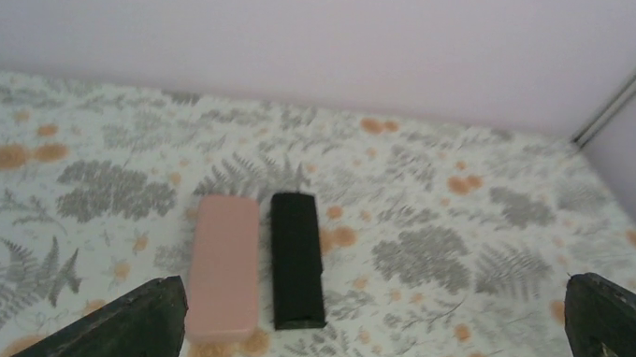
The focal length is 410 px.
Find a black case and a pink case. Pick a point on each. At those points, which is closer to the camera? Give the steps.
Black case: pixel (296, 257), depth ≈ 45.3 cm
Pink case: pixel (222, 318), depth ≈ 38.3 cm
Comparison: 38.3 < 45.3
Closer to the camera: pink case
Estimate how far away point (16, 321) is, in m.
0.35
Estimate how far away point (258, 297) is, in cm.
44.0
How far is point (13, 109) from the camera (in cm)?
50.1
